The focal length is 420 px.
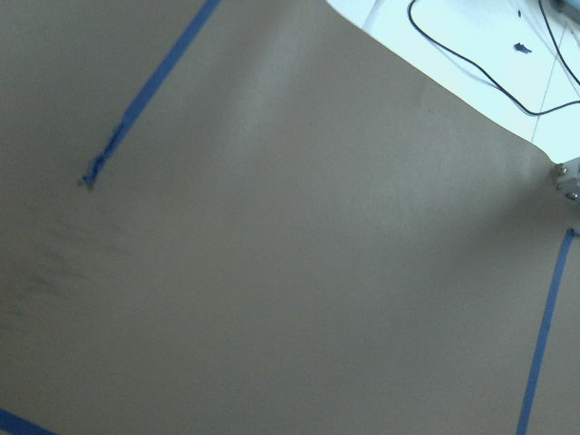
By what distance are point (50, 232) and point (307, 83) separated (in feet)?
0.766

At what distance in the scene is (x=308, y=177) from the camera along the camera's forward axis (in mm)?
349

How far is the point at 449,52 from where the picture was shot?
0.572 m

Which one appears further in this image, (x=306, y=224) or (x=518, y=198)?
(x=518, y=198)

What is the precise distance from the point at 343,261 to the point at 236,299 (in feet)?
0.299

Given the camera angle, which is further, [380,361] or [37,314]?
[380,361]

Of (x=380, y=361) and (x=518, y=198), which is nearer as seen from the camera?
(x=380, y=361)

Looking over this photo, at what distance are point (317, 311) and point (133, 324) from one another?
0.133 metres

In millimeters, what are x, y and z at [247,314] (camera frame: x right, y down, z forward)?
(-31, 69, 309)

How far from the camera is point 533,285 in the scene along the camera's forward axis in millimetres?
393

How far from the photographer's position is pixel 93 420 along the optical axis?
26.5 centimetres

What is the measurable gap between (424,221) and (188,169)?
20.6 cm

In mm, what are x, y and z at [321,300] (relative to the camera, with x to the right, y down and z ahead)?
(24, 62, 328)

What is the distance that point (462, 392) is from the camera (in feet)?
1.137

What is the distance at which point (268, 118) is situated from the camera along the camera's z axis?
350 mm

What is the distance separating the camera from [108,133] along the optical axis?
308 mm

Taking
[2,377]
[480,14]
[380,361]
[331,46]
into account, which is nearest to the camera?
[2,377]

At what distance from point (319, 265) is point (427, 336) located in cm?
10.9

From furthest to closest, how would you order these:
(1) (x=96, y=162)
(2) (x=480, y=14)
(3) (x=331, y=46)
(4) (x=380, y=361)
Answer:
(2) (x=480, y=14)
(3) (x=331, y=46)
(4) (x=380, y=361)
(1) (x=96, y=162)

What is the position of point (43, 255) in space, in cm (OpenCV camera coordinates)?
(-16.3, 2.3, 27.8)

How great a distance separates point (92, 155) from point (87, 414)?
0.173 meters

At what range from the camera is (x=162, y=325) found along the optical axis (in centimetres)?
29.0

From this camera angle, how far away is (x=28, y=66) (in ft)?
0.988
